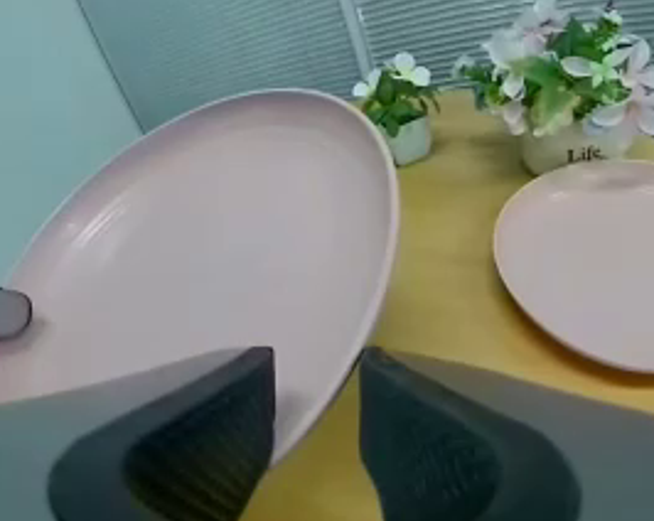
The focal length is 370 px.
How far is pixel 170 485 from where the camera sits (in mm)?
72

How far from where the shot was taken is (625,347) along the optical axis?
238 millimetres

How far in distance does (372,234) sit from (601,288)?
0.255m

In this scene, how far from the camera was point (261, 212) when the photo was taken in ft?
0.613

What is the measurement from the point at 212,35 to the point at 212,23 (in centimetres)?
4.3

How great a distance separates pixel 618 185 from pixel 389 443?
1.284 feet

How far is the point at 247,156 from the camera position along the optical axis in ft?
0.687

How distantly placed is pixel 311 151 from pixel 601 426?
0.163 metres

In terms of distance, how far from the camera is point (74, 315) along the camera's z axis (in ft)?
0.640

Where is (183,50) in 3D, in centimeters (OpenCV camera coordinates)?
(-51.9, -73.0, 112.0)

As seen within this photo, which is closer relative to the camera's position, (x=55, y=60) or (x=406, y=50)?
(x=406, y=50)

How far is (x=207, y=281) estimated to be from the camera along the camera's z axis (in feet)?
0.598

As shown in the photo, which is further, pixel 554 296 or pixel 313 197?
pixel 554 296

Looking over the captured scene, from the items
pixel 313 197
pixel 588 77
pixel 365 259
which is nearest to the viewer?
pixel 365 259

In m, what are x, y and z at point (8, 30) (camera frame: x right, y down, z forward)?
(-1.192, -0.779, 0.926)

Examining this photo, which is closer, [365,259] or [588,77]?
[365,259]

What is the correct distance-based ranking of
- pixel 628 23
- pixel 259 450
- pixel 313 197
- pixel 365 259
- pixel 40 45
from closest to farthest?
pixel 259 450
pixel 365 259
pixel 313 197
pixel 628 23
pixel 40 45

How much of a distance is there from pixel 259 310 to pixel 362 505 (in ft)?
0.540

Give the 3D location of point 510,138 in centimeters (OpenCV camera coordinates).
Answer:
(26.9, -16.7, 48.9)

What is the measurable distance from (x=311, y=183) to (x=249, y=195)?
4.0 cm

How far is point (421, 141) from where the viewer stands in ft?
1.628

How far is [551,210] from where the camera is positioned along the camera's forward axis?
0.347 metres

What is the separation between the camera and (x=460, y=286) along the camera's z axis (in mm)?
344
